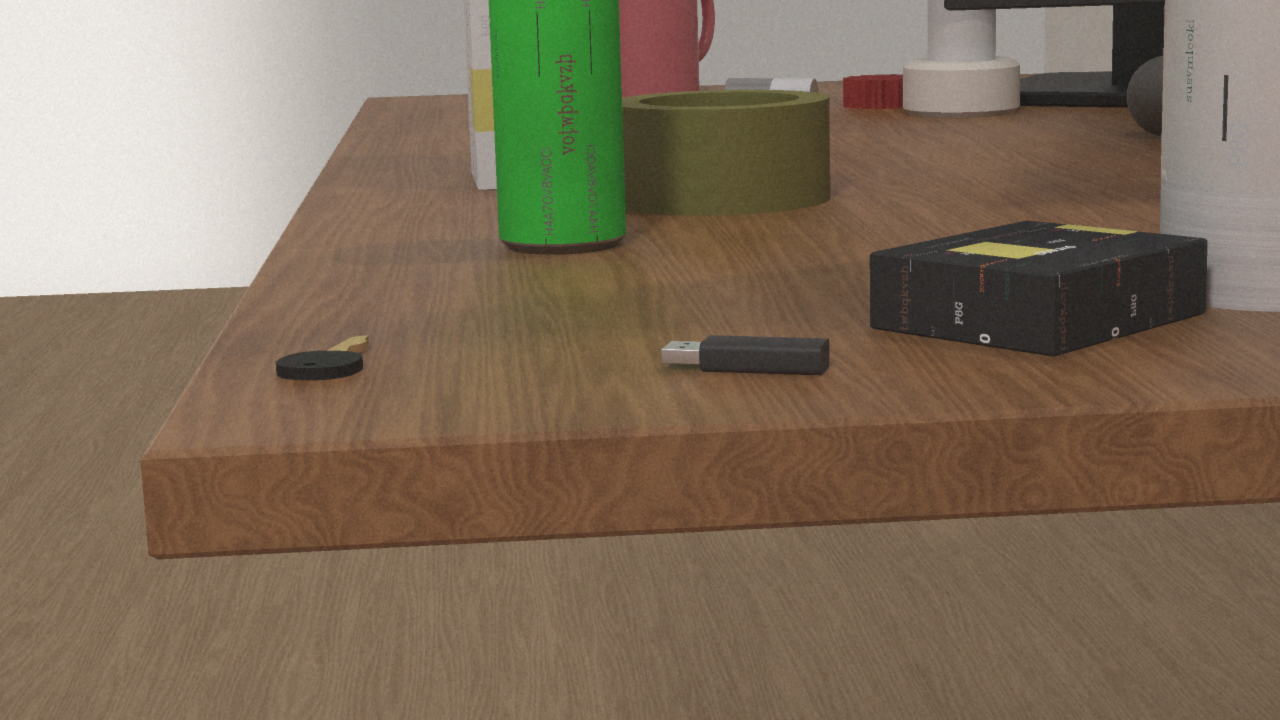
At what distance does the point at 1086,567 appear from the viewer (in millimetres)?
3016

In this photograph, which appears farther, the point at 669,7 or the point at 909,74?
the point at 669,7

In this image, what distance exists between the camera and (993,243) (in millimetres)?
677

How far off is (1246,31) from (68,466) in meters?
3.346

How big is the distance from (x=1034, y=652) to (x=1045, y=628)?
0.095 m

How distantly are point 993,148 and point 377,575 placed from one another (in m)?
2.049

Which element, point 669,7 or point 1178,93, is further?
point 669,7

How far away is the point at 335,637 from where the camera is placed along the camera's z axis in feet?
9.235

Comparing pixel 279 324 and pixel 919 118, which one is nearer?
pixel 279 324

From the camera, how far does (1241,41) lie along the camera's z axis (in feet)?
2.194

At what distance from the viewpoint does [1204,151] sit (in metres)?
0.685

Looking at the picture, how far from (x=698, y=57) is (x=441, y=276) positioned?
0.813 m

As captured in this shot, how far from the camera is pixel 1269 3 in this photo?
26.07 inches

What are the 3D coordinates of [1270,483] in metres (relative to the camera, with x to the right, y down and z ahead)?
(0.173, 0.034, 0.568)

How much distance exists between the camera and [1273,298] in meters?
0.681

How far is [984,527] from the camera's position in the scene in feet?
10.580

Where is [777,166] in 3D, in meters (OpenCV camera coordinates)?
(0.062, -0.088, 0.939)

